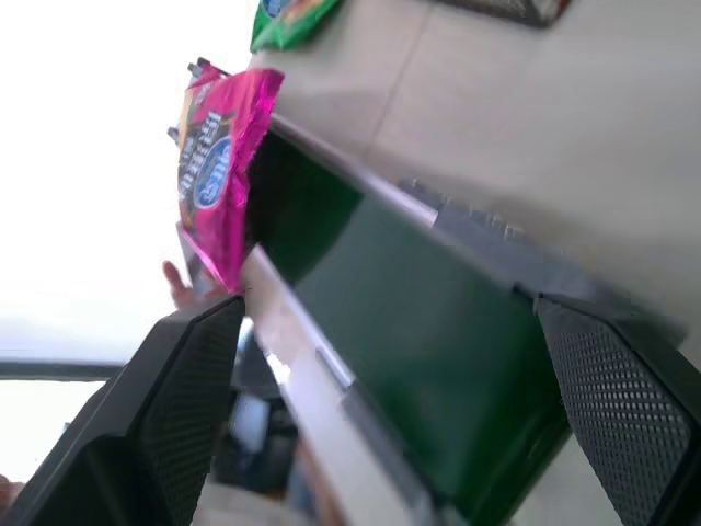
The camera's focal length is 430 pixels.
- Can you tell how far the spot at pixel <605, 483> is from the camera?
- roughly 0.075m
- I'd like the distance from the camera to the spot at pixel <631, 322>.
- roughly 0.075m
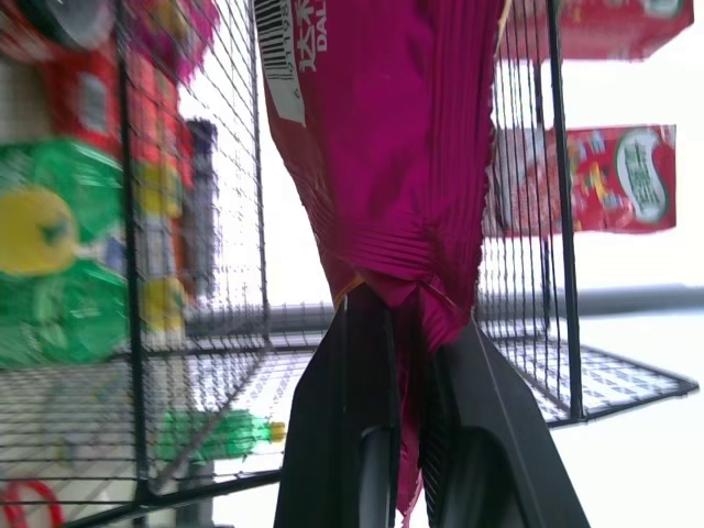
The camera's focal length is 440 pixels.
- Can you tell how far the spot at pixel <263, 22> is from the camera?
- roughly 0.086m
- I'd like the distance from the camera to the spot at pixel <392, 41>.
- roughly 0.067m
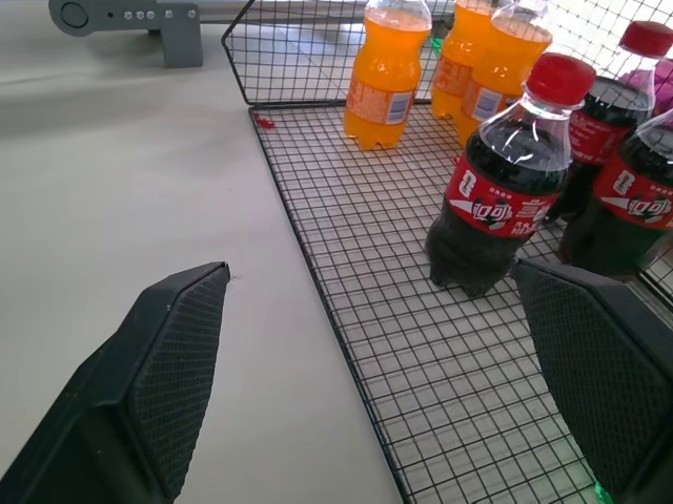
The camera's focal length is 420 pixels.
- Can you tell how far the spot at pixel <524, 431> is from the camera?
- roughly 0.235m
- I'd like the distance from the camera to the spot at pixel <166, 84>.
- roughly 0.450m
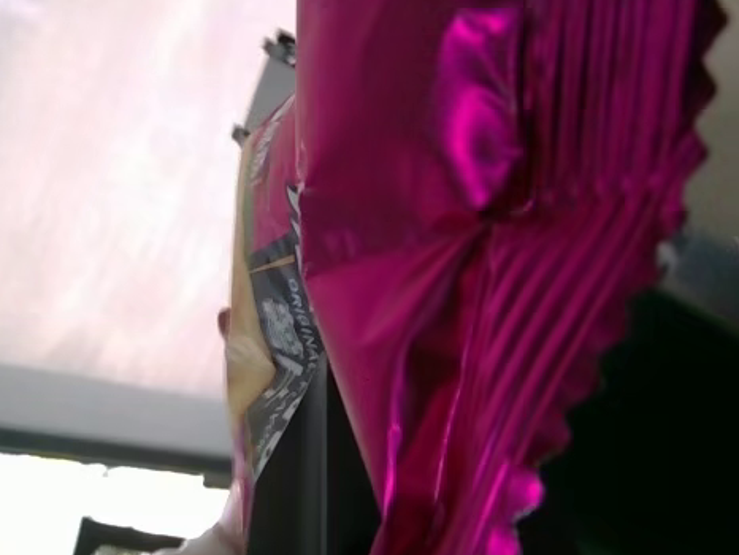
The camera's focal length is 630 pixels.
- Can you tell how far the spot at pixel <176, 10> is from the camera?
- roughly 0.742m
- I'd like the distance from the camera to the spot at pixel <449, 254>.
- roughly 0.061m
